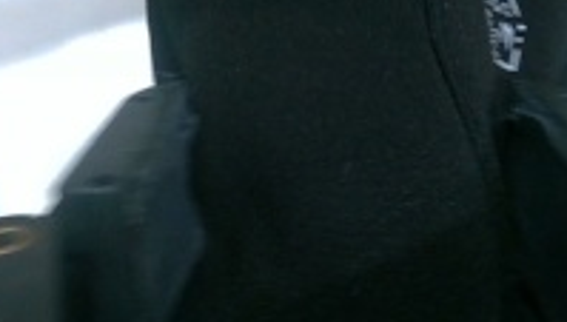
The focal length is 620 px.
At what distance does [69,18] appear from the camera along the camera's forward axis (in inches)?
7.50

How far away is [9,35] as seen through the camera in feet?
0.622

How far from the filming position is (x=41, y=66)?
0.188m

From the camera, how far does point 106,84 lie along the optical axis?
0.191 m

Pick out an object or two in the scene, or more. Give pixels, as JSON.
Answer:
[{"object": "black fabric glove", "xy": [349, 126]}]
